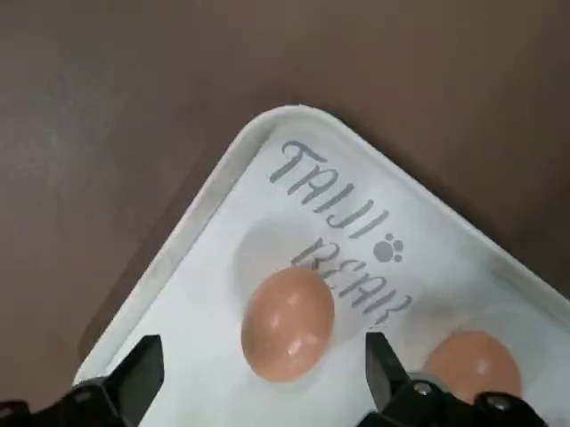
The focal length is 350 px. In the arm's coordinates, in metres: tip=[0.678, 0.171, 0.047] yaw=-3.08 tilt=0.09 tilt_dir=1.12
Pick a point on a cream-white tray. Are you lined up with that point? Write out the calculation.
Cream-white tray: at (223, 205)
Where the gripper would land: (267, 335)
Gap right in the image ≈ -0.026 m
Gap up in the image ≈ 0.054 m
Image right, in the arm's axes = (cos(yaw), sin(yaw)) = (cos(-3.08), sin(-3.08)) = (-0.998, -0.062)
Image up, in the arm's axes = (-sin(yaw), cos(yaw)) = (0.062, -0.998)
Move = gap right × image right + gap up × image up = -0.026 × (-0.998, -0.062) + 0.054 × (0.062, -0.998) = (0.029, -0.052) m
Goal = tip + move = (0.678, 0.171) + (0.029, -0.052) = (0.707, 0.119) m
Distance to move = √(0.029² + (-0.052)²) = 0.060 m
Lined up (within 0.02 m)? 0.060 ≥ 0.02, so no
